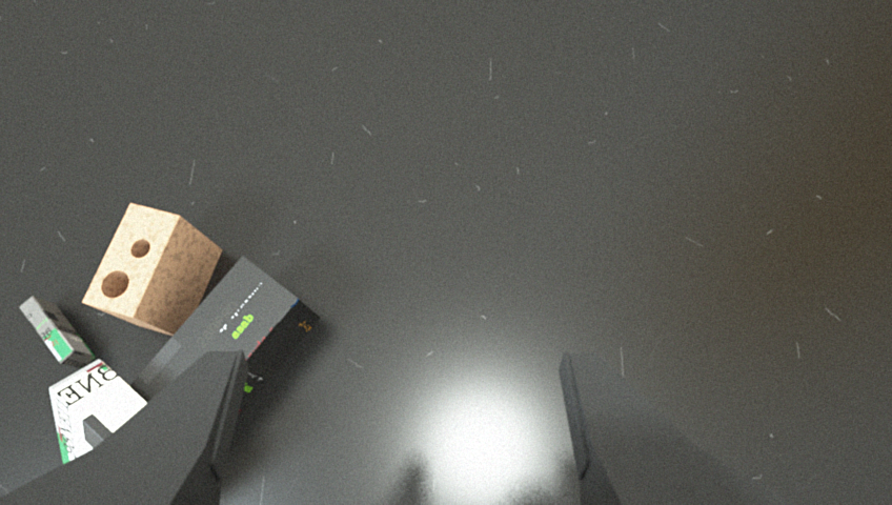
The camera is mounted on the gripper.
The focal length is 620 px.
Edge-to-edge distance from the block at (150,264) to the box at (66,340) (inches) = 1.3 in
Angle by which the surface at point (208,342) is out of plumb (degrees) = 90°
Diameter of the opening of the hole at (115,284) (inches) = 0.7 in
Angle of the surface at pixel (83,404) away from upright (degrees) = 53°
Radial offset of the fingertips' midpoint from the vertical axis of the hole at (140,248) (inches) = 8.8 in
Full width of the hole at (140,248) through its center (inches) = 0.5 in
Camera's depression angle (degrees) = 69°
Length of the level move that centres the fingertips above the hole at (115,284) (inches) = 8.8 in
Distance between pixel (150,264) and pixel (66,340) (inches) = 3.5 in
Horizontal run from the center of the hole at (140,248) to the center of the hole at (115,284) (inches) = 1.0 in
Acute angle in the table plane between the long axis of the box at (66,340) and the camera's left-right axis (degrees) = 45°
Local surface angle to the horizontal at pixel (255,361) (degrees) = 90°
